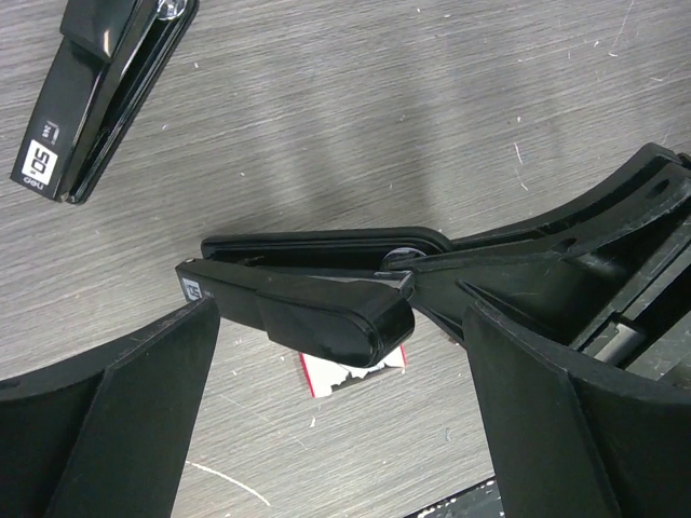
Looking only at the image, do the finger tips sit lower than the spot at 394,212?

Yes.

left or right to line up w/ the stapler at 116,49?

Hmm, left.

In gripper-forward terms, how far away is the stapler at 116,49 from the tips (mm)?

Estimated 119 millimeters.

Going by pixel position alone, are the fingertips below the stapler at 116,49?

Yes.

